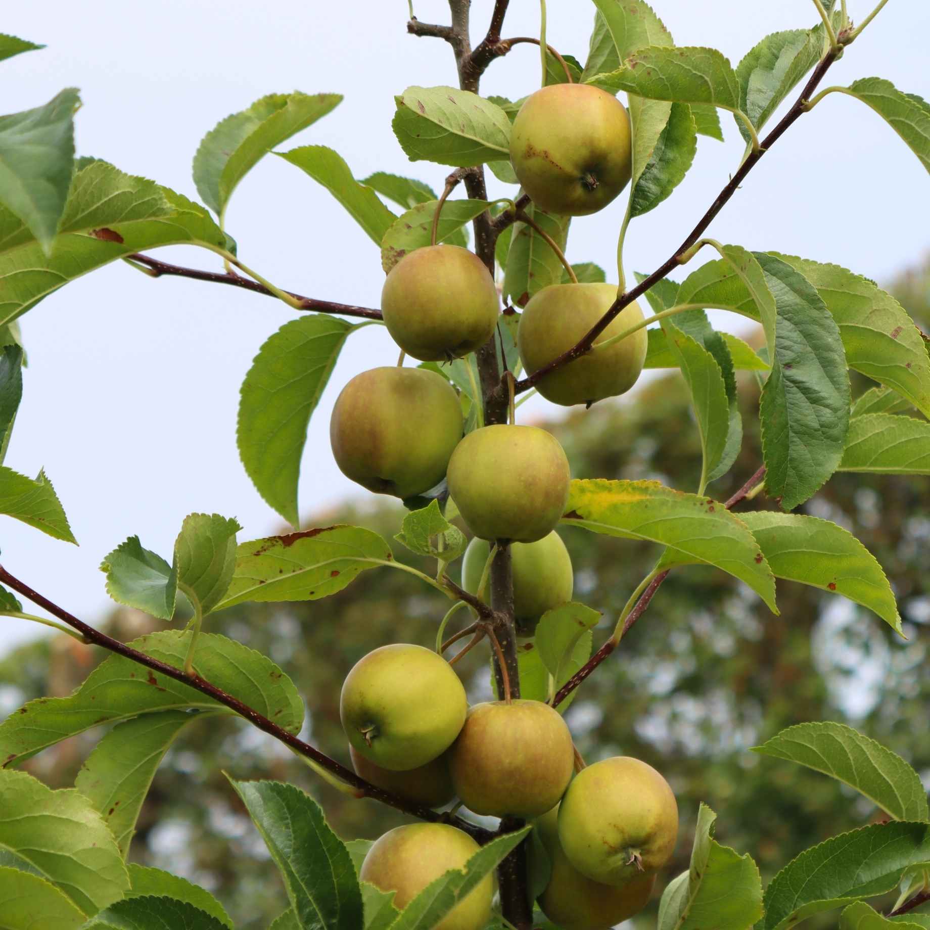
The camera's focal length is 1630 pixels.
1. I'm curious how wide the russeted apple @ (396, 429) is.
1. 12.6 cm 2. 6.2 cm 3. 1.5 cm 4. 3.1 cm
2
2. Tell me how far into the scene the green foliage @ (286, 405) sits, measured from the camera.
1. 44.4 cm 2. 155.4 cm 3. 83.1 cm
3
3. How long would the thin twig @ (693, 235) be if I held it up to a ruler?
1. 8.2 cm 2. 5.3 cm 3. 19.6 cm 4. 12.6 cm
3
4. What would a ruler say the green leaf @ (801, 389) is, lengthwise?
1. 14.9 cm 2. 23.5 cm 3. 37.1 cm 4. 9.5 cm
4
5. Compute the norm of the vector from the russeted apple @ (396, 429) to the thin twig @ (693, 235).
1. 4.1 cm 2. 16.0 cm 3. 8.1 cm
2
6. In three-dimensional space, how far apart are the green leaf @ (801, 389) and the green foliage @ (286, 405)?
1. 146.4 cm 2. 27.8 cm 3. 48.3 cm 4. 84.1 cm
2
